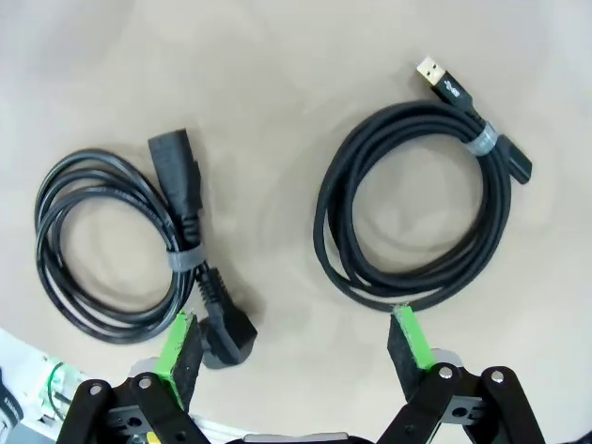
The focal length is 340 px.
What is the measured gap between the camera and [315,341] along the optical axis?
233 mm

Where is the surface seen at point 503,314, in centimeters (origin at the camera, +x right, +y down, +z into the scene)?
(16.5, 7.3, 23.0)

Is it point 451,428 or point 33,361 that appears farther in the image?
point 33,361

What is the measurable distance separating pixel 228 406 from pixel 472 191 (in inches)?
10.08

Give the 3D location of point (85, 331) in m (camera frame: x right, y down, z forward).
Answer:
(-0.143, 0.074, 0.192)

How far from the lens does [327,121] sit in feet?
0.578

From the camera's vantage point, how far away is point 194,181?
0.174 meters

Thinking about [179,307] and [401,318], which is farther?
[179,307]

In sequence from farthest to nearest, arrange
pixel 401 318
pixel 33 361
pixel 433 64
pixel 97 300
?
pixel 33 361
pixel 97 300
pixel 433 64
pixel 401 318

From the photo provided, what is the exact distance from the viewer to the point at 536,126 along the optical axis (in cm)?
17.4

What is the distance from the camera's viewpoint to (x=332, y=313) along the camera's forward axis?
0.735 ft

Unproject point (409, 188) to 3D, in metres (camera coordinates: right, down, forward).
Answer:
(0.066, -0.020, 0.190)

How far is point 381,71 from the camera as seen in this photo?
0.166 meters

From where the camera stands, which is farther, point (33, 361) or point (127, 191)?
point (33, 361)

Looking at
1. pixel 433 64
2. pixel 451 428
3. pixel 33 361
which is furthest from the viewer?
pixel 33 361

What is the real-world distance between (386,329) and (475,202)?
107 millimetres

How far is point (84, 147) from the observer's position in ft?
0.582

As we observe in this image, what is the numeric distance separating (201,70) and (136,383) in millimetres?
150

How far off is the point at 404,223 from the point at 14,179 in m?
0.269

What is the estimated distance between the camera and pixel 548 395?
285 mm

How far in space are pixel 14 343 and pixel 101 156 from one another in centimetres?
45.8

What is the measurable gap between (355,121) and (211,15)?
0.316 feet

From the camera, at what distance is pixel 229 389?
0.832ft
